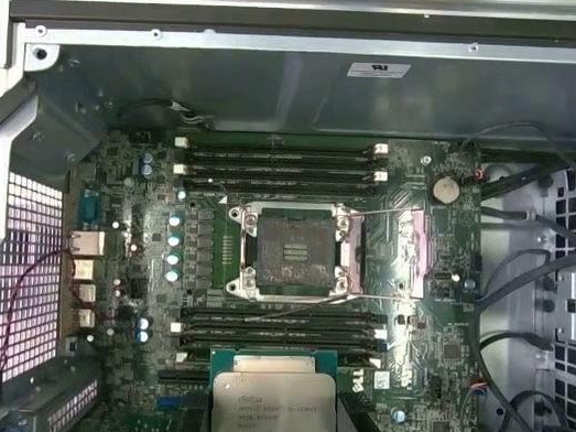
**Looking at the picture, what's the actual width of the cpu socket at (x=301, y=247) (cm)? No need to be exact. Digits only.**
9

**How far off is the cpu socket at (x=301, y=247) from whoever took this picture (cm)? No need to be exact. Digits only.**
33

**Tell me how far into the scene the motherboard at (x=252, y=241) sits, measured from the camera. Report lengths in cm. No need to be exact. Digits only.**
33

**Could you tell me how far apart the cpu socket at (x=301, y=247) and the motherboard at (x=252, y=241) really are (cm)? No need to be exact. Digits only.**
4

